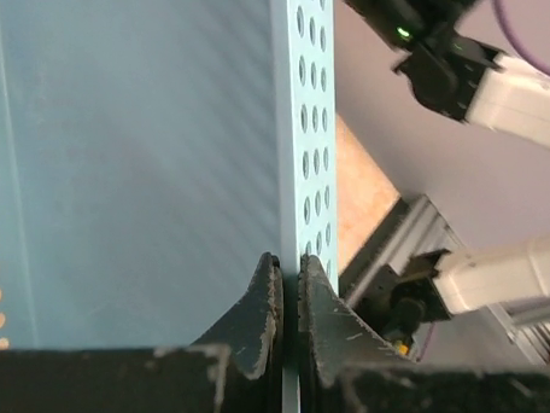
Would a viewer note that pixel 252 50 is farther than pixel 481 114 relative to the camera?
No

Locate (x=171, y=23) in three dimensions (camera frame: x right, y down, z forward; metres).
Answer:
(-0.044, -0.079, 0.204)

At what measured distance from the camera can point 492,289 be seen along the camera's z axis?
1.633 ft

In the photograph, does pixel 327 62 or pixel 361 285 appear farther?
pixel 361 285

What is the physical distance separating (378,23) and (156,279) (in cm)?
33.4

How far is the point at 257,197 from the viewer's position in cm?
20.4

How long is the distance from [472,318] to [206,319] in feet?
2.338

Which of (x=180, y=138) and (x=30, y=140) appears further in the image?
(x=30, y=140)

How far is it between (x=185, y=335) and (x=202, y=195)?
69 mm

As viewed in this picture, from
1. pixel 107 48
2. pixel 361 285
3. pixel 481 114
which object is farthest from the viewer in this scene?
pixel 361 285

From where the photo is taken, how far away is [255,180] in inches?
7.98

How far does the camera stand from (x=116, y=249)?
0.758 ft

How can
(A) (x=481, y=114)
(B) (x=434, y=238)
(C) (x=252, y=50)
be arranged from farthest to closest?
(B) (x=434, y=238)
(A) (x=481, y=114)
(C) (x=252, y=50)

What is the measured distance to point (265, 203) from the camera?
203 millimetres

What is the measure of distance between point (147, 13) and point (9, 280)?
0.498 ft

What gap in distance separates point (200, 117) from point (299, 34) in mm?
81

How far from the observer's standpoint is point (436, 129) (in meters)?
0.802

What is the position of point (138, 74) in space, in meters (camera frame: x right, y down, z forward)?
(-0.061, -0.059, 0.213)

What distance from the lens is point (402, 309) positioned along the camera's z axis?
0.564 metres

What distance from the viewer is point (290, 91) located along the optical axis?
0.126 meters

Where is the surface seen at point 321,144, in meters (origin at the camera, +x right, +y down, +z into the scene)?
(0.016, -0.021, 0.161)

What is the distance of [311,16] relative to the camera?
0.493ft

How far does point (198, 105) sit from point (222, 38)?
1.19 inches
